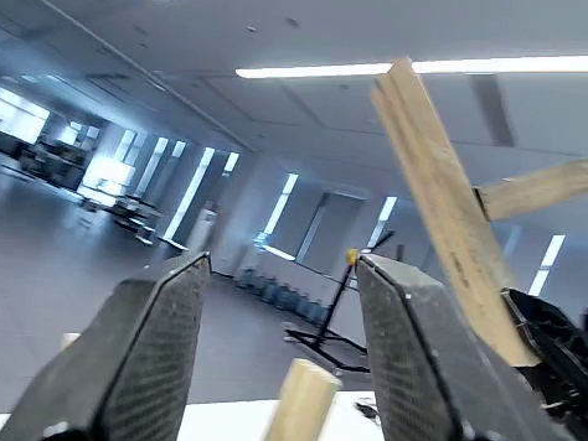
### Okay, the spot at (507, 315) versus the spot at (443, 337): which one's closer to the camera?
spot at (443, 337)

### Okay, the spot at (147, 288) versus the spot at (292, 427): which one's closer to the camera?
spot at (147, 288)

### Okay, the spot at (398, 317) versus the spot at (299, 423): which one's closer to the camera?
spot at (398, 317)

### Depth reading at the spot at (401, 269) in centimetres? Digits only.
8.0

### How far would I have to move to get from the spot at (398, 317) to the spot at (507, 315) in a straight line in centimetres? Digits only.
19.7

### From the spot at (147, 288), how far is the spot at (299, 423) in centimetres? Digits only.
20.4

